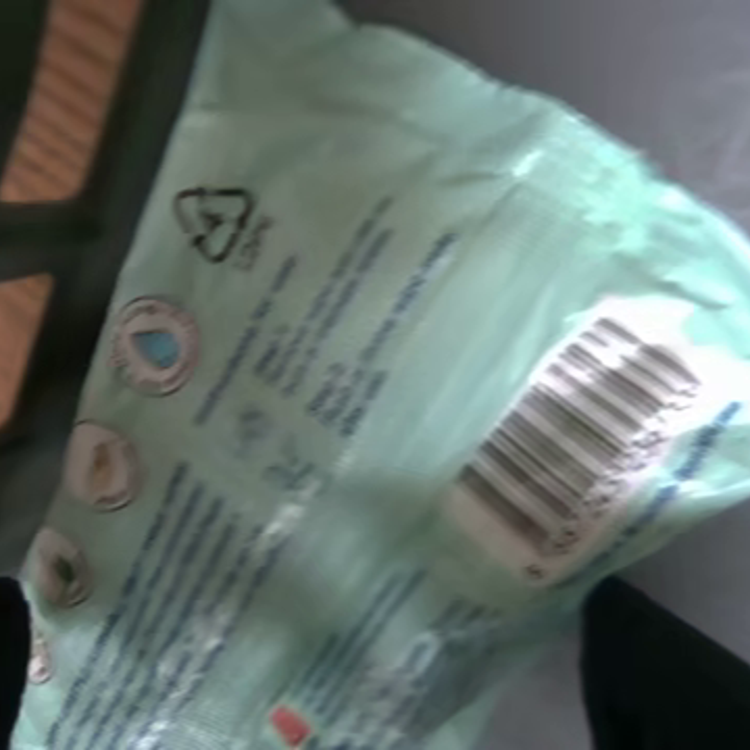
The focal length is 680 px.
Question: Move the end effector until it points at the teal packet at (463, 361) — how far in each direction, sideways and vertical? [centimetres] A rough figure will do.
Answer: 2 cm right; 4 cm up

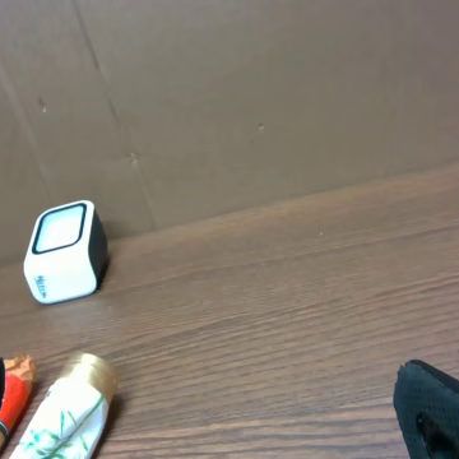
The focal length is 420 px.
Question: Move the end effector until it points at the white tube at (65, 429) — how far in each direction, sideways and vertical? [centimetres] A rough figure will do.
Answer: 9 cm left; 17 cm down

